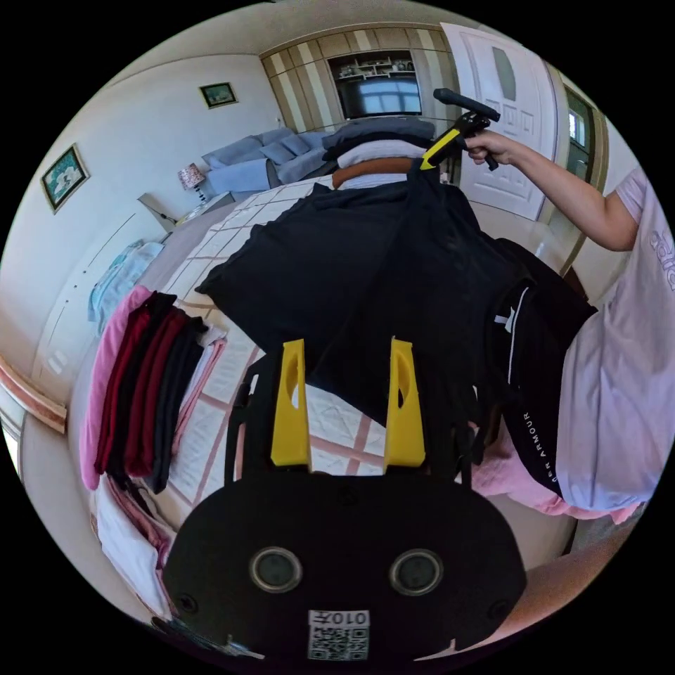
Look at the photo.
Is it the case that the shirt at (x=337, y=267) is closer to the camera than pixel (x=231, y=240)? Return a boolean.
True

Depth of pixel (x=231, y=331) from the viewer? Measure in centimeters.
36.8 centimeters

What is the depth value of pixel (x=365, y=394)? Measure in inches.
9.8 inches

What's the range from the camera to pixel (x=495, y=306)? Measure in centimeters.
33.7 centimeters

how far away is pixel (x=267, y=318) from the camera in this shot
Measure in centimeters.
35.4 centimeters

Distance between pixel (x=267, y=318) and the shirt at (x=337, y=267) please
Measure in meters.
0.172 meters

